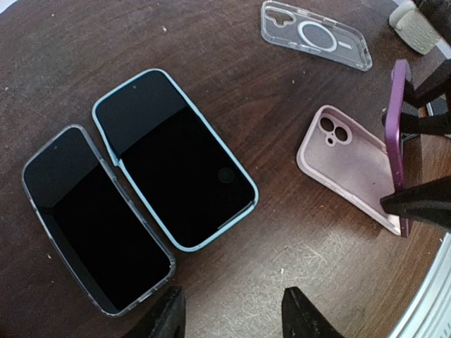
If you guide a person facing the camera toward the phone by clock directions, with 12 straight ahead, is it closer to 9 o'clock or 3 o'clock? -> 9 o'clock
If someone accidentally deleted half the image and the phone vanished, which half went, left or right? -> right
